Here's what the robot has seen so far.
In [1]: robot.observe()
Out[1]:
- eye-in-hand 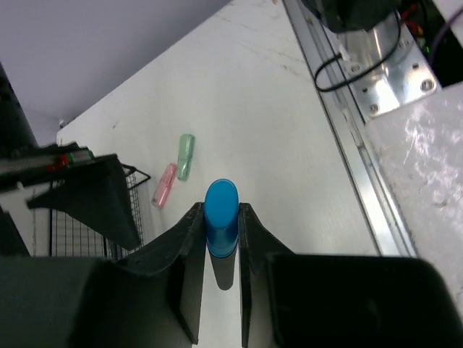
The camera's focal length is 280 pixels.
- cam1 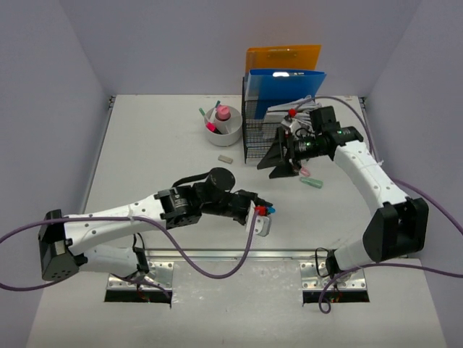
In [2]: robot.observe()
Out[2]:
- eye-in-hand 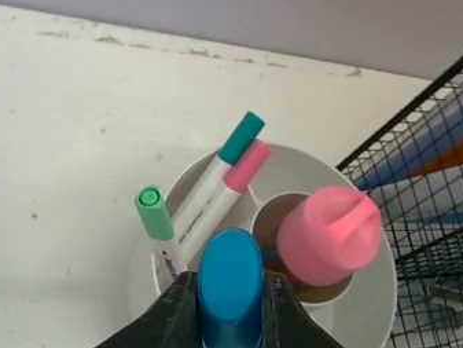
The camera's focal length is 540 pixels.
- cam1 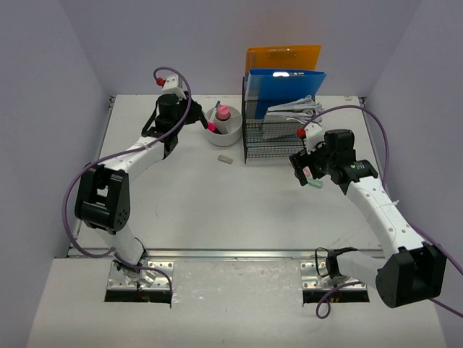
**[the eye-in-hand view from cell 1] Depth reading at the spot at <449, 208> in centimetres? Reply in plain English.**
That's 29.6 cm.

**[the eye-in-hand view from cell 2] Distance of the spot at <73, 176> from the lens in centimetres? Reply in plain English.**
Around 36.9 cm.

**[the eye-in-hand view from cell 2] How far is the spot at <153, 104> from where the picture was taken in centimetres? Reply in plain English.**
41.9 cm.

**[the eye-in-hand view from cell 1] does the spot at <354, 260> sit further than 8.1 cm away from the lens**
no

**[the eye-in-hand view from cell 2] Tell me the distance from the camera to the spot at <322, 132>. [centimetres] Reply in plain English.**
It's roughly 47.0 cm from the lens.

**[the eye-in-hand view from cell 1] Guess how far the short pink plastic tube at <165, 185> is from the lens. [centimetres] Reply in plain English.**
I'd say 51.8 cm.

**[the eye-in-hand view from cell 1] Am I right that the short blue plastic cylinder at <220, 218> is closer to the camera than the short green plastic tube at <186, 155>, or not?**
yes

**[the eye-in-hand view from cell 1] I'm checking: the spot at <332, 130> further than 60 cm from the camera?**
no

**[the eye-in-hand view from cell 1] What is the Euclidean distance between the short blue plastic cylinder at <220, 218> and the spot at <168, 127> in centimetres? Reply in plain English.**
Looks like 47.1 cm.

